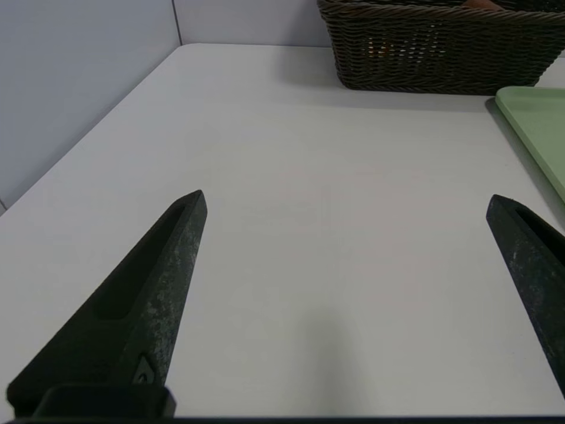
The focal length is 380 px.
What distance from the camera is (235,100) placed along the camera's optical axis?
0.444 meters

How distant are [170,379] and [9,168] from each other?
0.750ft

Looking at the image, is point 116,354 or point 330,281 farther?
point 330,281

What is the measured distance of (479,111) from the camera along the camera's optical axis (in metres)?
0.404

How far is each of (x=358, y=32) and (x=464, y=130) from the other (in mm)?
150

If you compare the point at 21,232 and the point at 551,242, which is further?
the point at 21,232

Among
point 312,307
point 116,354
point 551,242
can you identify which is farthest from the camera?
point 312,307

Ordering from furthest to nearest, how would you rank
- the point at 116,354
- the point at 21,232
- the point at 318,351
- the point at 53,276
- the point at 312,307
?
the point at 21,232, the point at 53,276, the point at 312,307, the point at 318,351, the point at 116,354

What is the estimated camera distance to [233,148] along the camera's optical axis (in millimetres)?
360

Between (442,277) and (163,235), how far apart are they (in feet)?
0.620

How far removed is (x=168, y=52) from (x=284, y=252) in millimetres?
447

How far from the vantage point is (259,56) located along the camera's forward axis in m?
0.558

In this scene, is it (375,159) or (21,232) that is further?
(375,159)

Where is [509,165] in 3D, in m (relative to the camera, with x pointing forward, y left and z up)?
(0.321, -0.203, 0.041)

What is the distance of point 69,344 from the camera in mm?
69

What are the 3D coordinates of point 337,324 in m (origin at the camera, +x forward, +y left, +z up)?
(0.210, -0.031, -0.063)

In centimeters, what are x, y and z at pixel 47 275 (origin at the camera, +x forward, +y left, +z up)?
(25.0, 14.6, -4.0)

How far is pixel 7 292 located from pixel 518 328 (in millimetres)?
299

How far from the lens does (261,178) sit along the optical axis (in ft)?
1.054

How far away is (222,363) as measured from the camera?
0.646 ft

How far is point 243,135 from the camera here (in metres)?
0.380

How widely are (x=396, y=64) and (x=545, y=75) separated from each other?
239mm

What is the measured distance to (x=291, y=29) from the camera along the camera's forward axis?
58.0 cm
